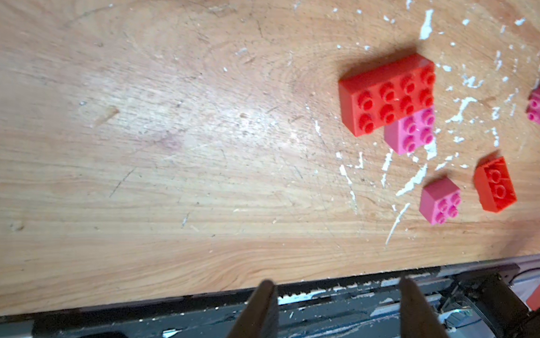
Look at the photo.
camera to pixel (421, 63) distance pls
Answer in a sentence.
It's 18.1 cm away.

Estimate depth: pixel (269, 269). Tell me briefly.
Roughly 26.9 cm from the viewpoint.

Find the distance between pixel (181, 280) and pixel (80, 77). Tell me briefly.
Just about 14.3 cm.

Tell me the distance from the camera to pixel (31, 192). Tell me briefly.
Close to 17.5 cm.

Is the gap between the camera and pixel (80, 77) smaller than 6.5 cm? True or false?
false

